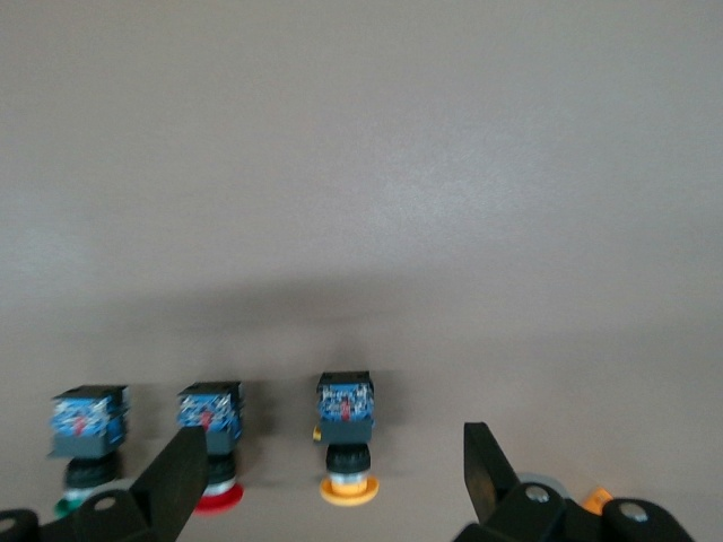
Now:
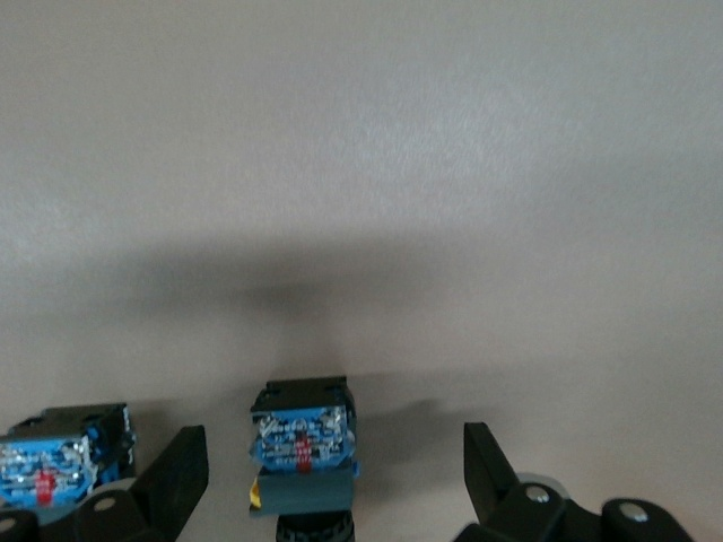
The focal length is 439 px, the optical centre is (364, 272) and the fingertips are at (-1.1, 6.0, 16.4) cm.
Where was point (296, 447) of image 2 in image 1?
[342, 406]
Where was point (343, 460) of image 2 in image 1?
[367, 414]
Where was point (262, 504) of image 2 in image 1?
[320, 437]
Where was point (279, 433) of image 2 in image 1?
[333, 397]
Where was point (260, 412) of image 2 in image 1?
[323, 385]
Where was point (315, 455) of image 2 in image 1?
[352, 411]
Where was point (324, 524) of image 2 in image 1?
[354, 450]
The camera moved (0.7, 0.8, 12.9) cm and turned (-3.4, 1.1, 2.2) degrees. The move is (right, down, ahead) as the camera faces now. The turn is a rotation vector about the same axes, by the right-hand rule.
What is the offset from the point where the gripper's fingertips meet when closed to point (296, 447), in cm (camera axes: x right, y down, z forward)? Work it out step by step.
Match in image 1: (342, 406)
Lens distortion: small
Without the rotation = (342, 406) rotated by (3.4, -1.1, -2.2) degrees = (339, 379)
Parallax in y = 379 - 447 = -68 px
Pixels from centre = 379 - 272 = 107 px
Depth = (focal length · move down - pixels from centre · move ahead) / parallax = (439 · 0.8 - 107 · 12.9) / (-68) = (351.2 - 1380.3) / (-68) = -1029.1 / (-68) = 15.1 cm
Right of the camera = (x - centre x) · depth / focal length = (296 - 364) · 15.1 / 439 = -2.3 cm
Down from the camera = (y - centre y) · depth / focal length = (447 - 272) · 15.1 / 439 = 6.0 cm
From the fingertips = (right, down, depth) - fingertips = (-2.3, 6.0, 15.1) - (-1.1, 6.0, 16.4) = (-1.2, 0.0, -1.3) cm
Between the fingers? yes
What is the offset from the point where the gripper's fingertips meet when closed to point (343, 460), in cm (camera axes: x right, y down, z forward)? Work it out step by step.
Match in image 1: (367, 414)
Lens distortion: small
Without the rotation = (367, 414) rotated by (3.4, -1.1, -2.2) degrees = (363, 386)
Parallax in y = 386 - 460 = -74 px
Pixels from centre = 386 - 272 = 114 px
Depth = (focal length · move down - pixels from centre · move ahead) / parallax = (439 · 0.8 - 114 · 12.9) / (-74) = (351.2 - 1470.6) / (-74) = -1119.4 / (-74) = 15.1 cm
Right of the camera = (x - centre x) · depth / focal length = (343 - 364) · 15.1 / 439 = -0.7 cm
Down from the camera = (y - centre y) · depth / focal length = (460 - 272) · 15.1 / 439 = 6.5 cm
From the fingertips = (right, down, depth) - fingertips = (-0.7, 6.5, 15.1) - (-1.1, 6.0, 16.4) = (0.4, 0.5, -1.3) cm
Between the fingers? yes
